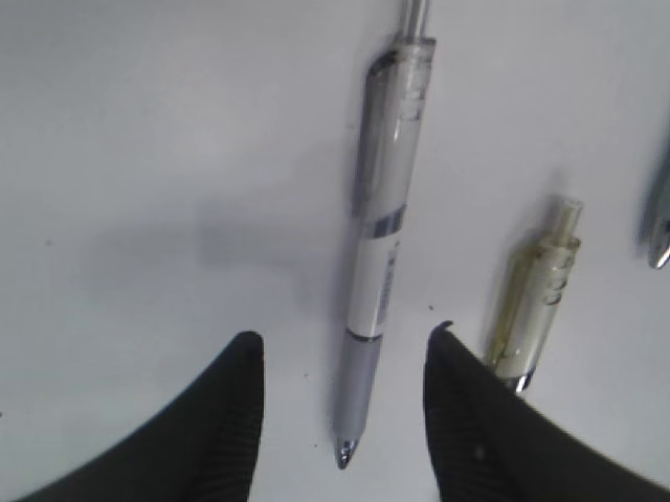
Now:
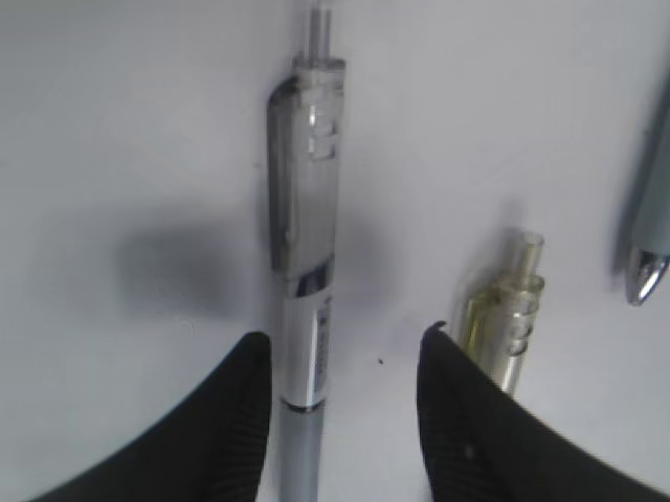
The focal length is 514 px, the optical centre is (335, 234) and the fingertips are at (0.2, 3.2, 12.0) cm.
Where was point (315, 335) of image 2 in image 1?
[383, 274]
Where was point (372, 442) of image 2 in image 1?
[417, 380]
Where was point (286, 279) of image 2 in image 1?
[363, 223]
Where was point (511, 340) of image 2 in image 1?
[548, 291]
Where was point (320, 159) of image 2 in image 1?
[407, 120]
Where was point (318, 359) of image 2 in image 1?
[383, 295]
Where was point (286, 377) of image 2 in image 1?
[354, 310]
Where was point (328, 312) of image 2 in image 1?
[395, 254]
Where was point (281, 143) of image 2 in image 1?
[375, 105]
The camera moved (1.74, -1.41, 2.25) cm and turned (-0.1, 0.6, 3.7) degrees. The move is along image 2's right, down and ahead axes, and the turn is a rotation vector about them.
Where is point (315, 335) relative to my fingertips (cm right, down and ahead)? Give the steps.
In image 1: (383, 274)
Lens distortion: small
Corrected for the turn = (383, 274) rotated by (0.1, -0.6, -3.7) degrees = (380, 270)
Disparity in x = 380 − 315 = 65 px
Pixels from centre = 380 − 335 = 45 px
Depth = (focal length × move right − pixels from centre × move ahead) / disparity = (514 × 1.74 − 45 × 2.25) / 65 = (894.36 − 101.25) / 65 = 793.11 / 65 = 12.2 cm
Right of the camera = (x − centre x) × depth / focal length = (315 − 335) × 12.2 / 514 = -0.5 cm
Down from the camera = (y − centre y) × depth / focal length = (335 − 234) × 12.2 / 514 = 2.4 cm
From the fingertips = (right, down, depth) − fingertips = (-0.5, 2.4, 12.2) − (0.2, 3.2, 12.0) = (-0.7, -0.8, 0.2) cm
Between the fingers? yes
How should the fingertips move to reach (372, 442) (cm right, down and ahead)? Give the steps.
In image 1: (417, 380)
Lens distortion: small
Corrected for the turn = (417, 380) rotated by (0.1, -0.6, -3.7) degrees = (421, 373)
Disparity in y = 373 − 442 = -69 px
Pixels from centre = 373 − 234 = 139 px
Depth = (focal length × move down − pixels from centre × move ahead) / disparity = (514 × (-1.41) − 139 × 2.25) / (-69) = (-724.74 − 312.75) / (-69) = -1037.49 / (-69) = 15.0 cm
Right of the camera = (x − centre x) × depth / focal length = (372 − 335) × 15.0 / 514 = 1.1 cm
Down from the camera = (y − centre y) × depth / focal length = (442 − 234) × 15.0 / 514 = 6.1 cm
From the fingertips = (right, down, depth) − fingertips = (1.1, 6.1, 15.0) − (0.2, 3.2, 12.0) = (0.9, 2.9, 3.0) cm
Between the fingers? no
